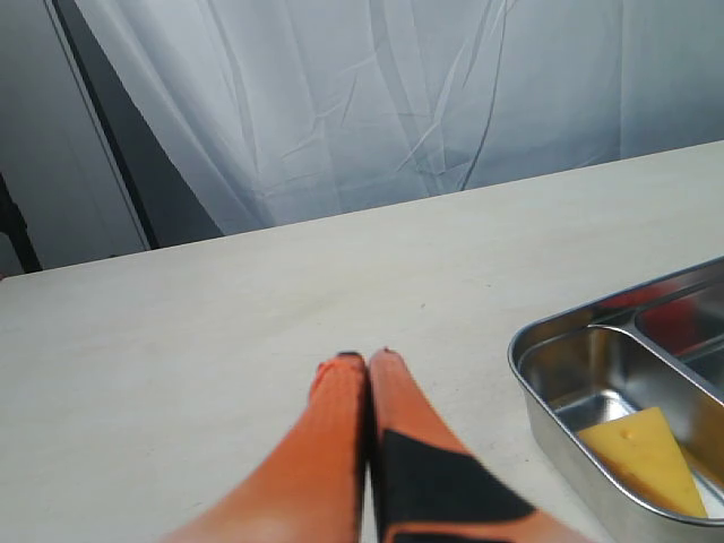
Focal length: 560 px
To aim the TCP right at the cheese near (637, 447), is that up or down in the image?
down
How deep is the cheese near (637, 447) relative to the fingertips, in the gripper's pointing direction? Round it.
5 inches
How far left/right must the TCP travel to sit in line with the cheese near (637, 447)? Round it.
6 inches right
